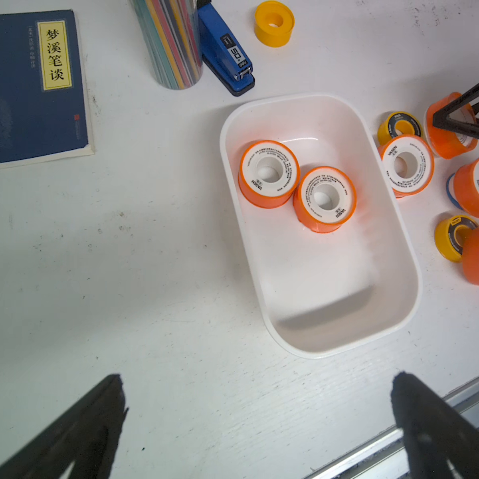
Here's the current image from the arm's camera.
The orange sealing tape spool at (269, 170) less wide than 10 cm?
yes
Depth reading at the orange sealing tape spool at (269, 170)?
around 32 cm
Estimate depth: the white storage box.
around 32 cm
